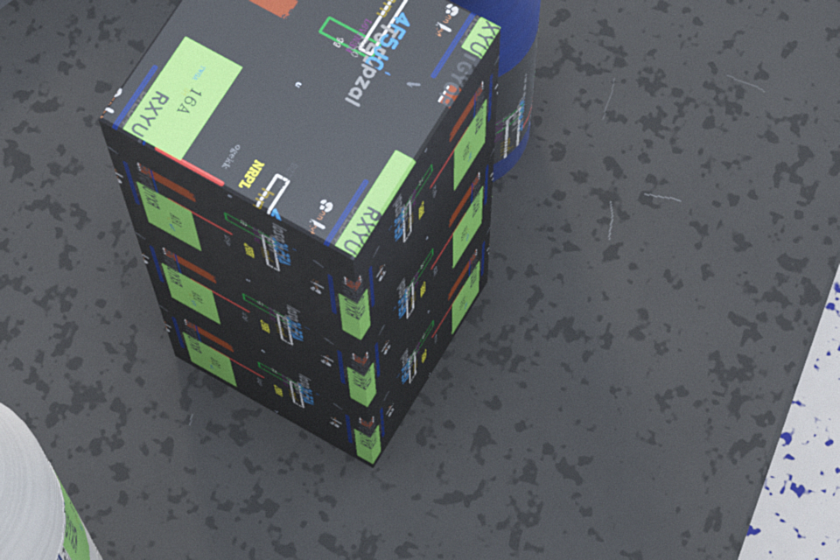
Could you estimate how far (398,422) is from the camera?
0.759 m

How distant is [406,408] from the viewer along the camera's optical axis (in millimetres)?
759

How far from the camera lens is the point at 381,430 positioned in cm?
73.8

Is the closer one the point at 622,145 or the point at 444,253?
the point at 444,253

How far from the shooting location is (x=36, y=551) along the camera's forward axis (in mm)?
611

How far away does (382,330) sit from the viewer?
0.662 meters

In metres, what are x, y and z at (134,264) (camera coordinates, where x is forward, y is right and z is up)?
(0.783, -0.090, 0.005)

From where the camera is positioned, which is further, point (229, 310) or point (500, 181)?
point (500, 181)

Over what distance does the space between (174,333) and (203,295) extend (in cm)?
6.1

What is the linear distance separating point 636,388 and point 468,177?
13.2cm

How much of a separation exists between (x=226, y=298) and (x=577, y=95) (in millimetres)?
174

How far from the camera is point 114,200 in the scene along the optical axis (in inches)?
31.12

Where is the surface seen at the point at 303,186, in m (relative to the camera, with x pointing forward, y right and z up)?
(0.591, -0.028, 0.022)

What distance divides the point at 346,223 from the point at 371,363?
0.091 meters

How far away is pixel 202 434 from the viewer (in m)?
0.764

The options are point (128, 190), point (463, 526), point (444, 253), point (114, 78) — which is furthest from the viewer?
point (114, 78)

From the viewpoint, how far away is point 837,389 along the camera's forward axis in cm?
160.4
